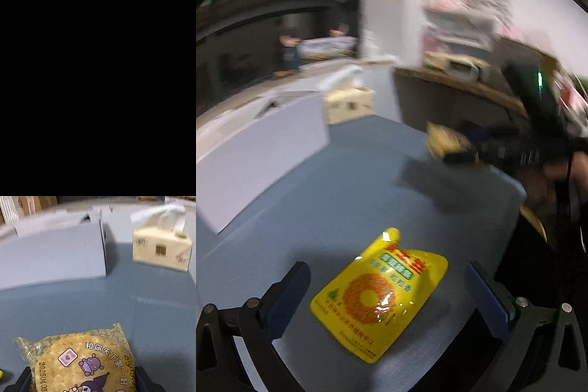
[request] How far back from the lens is pixel (x=96, y=206)?
[1] 459 mm
[2] 215 mm
[reply] 1
[request] Find the depth of the tissue pack at (x=163, y=249).
[1] 666 mm
[2] 465 mm
[3] 325 mm
[reply] 3
[request] Between the round rice cracker packet at (x=86, y=384) and the white open box at (x=46, y=253), which is further from where the shot was taken?
[1] the white open box
[2] the round rice cracker packet
[reply] 1
[request] Let me check the distance from the tissue pack at (x=163, y=249) to the round rice cracker packet at (x=86, y=384).
[1] 637 mm
[2] 324 mm
[reply] 2
[request] Now find how far the white open box at (x=46, y=253) is from pixel (x=83, y=325).
[1] 73 mm
[2] 259 mm
[3] 111 mm
[4] 170 mm
[reply] 4
[request] Where along the depth axis is pixel (x=63, y=278), counting from the camera?
[1] 339 mm
[2] 513 mm
[reply] 1
[request] Check which of pixel (x=83, y=325) and pixel (x=146, y=269) is farther from the camera.
[1] pixel (x=83, y=325)
[2] pixel (x=146, y=269)
[reply] 2
[request] What's the depth of pixel (x=188, y=331) in this frame?
[1] 409 mm
[2] 200 mm
[reply] 2
